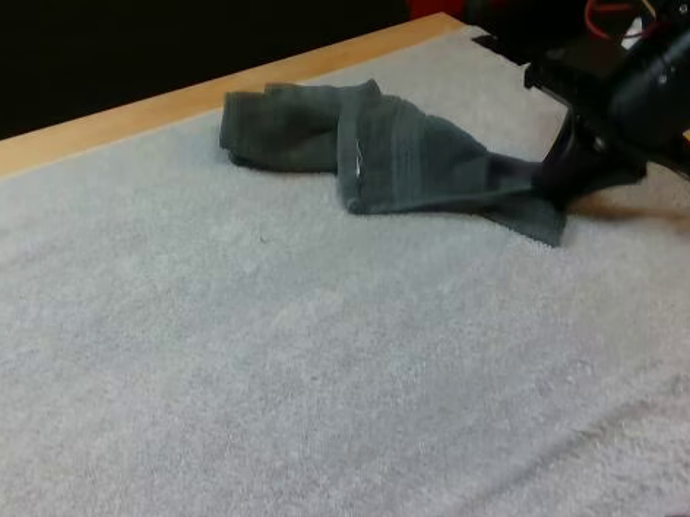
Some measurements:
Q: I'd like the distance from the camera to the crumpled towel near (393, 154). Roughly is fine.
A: 67 cm.
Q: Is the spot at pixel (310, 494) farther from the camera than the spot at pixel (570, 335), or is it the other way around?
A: The spot at pixel (570, 335).
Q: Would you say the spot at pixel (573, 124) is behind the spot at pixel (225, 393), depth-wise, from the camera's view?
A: Yes.
